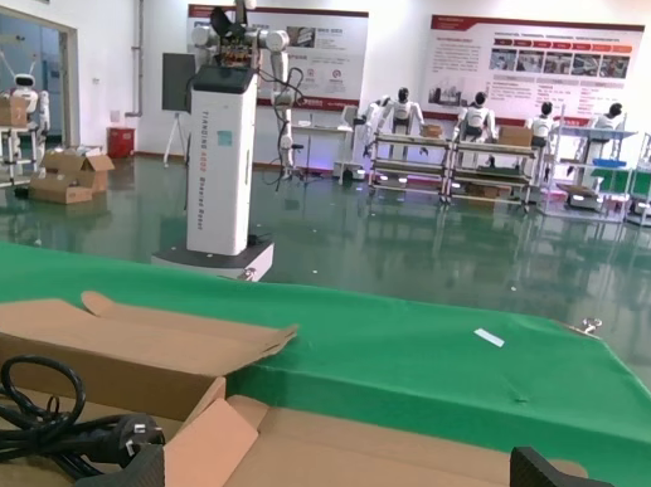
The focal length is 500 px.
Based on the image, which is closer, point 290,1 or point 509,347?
point 509,347

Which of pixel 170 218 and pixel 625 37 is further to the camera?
pixel 625 37

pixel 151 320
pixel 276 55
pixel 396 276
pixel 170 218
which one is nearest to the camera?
pixel 151 320

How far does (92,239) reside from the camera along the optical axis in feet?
11.679

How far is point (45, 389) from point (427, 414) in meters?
0.375

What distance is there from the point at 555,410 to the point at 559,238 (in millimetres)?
4635

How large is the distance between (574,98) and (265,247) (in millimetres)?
4903

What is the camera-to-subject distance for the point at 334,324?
67.7cm

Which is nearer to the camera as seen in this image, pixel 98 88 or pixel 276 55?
pixel 276 55

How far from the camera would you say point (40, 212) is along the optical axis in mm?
4130

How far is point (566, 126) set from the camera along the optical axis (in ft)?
18.981

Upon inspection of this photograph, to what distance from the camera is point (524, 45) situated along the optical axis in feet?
19.618

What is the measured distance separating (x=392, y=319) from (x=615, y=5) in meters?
6.659

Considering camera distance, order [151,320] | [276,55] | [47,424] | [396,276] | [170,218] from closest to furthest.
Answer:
[47,424] < [151,320] < [276,55] < [396,276] < [170,218]

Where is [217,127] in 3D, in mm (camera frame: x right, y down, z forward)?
(-547, -584, 2475)

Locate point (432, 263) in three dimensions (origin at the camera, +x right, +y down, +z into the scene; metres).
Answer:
(0.789, 0.150, 3.704)

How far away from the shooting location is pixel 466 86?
6189mm

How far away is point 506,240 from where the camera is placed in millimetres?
4451

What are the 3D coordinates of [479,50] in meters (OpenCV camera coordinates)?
(1.849, -2.327, 6.077)

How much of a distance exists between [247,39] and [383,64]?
4.070 metres

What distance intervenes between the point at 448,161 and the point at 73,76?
4.682 m

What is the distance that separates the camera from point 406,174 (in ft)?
19.945

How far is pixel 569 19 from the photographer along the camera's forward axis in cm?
588.2
